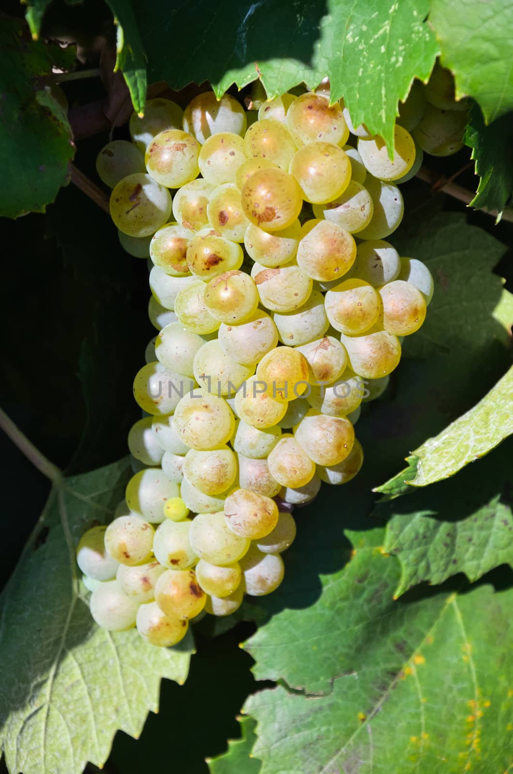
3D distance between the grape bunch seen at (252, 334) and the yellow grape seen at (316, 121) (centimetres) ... 6.0
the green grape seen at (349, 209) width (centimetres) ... 1.6
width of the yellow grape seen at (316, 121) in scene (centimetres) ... 1.8
